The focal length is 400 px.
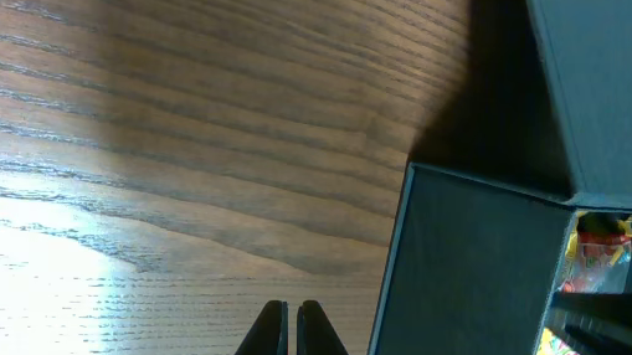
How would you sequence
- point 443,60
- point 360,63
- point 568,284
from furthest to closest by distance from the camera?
1. point 568,284
2. point 443,60
3. point 360,63

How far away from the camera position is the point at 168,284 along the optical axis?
0.163m

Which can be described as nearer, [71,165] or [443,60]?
[71,165]

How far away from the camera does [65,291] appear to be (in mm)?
146

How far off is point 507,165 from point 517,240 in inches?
3.59

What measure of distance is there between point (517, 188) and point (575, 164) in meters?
0.026

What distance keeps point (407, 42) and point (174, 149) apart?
116 mm

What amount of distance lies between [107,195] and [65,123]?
2.9cm

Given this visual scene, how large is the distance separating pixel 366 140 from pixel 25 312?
0.156 m

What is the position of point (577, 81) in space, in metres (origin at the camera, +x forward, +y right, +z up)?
(0.146, 0.091, 0.034)

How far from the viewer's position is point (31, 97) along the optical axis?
0.420 feet

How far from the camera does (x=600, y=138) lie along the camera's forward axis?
14.2 centimetres

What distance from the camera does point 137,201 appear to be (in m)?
0.151

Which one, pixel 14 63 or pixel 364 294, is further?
pixel 364 294

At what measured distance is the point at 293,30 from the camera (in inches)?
6.46

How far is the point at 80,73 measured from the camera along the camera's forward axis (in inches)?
5.25

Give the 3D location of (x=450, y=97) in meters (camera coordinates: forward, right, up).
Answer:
(0.208, 0.067, 0.041)

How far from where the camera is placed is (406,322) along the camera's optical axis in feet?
0.669

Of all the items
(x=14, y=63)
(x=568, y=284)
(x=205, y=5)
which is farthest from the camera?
(x=568, y=284)

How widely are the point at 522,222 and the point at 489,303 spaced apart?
36 mm

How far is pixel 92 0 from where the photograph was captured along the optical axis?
130 mm

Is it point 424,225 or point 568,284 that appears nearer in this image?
point 424,225

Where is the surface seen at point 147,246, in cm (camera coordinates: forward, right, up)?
(15.6, -6.7, -2.7)
